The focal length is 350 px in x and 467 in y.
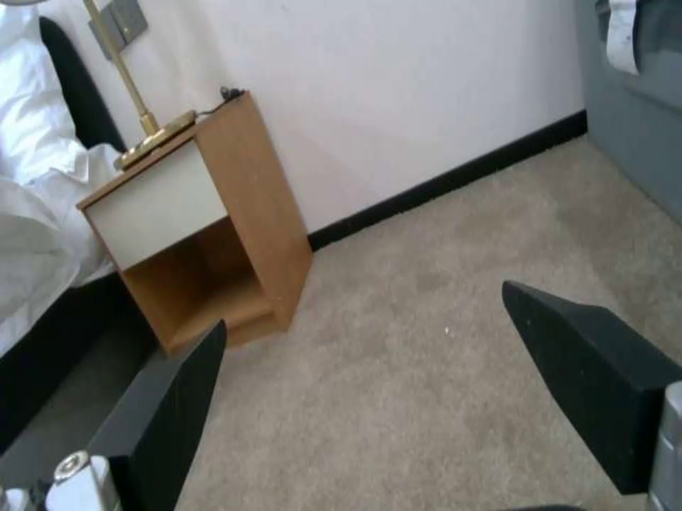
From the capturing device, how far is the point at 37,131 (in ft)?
3.105

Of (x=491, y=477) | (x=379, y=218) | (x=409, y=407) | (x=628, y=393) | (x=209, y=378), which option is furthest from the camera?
(x=379, y=218)

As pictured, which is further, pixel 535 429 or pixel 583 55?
pixel 583 55

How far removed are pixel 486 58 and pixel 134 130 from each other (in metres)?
1.066

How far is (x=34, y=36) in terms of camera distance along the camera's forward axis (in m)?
0.982

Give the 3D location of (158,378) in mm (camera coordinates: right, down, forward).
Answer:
(-50, 26, 95)

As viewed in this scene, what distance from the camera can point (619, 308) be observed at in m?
0.508

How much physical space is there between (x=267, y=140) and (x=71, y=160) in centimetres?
53.4

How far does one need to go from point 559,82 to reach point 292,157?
72.4 cm

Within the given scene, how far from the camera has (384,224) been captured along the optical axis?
3.443ft

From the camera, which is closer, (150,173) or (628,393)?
(628,393)

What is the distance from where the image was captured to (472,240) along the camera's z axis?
2.599 ft

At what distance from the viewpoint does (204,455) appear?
0.711 meters

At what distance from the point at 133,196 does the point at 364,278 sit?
0.573m

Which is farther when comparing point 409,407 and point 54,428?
point 54,428

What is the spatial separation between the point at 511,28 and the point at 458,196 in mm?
329

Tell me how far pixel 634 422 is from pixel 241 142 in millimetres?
909

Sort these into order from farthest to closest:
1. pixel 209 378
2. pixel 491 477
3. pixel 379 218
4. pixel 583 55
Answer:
1. pixel 379 218
2. pixel 583 55
3. pixel 491 477
4. pixel 209 378

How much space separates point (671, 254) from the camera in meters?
0.531

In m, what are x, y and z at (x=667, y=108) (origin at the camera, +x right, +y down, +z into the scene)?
(0.458, -0.151, 0.485)

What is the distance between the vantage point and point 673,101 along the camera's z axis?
45.4 centimetres

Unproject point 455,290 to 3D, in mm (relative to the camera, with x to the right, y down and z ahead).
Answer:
(232, 59, 702)

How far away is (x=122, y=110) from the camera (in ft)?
3.628
